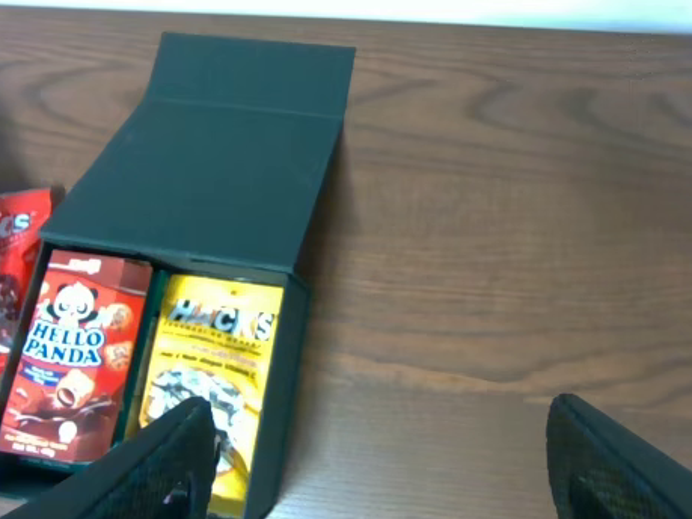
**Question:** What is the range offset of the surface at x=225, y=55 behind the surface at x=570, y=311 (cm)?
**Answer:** ~9.2 centimetres.

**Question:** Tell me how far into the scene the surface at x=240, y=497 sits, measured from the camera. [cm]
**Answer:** ~35.2 centimetres.

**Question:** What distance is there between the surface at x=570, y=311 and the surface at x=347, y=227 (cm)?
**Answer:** ~20.5 centimetres.

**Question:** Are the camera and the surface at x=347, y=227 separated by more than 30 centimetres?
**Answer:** Yep.

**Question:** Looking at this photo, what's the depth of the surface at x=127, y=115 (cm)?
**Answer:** ~49.2 centimetres.

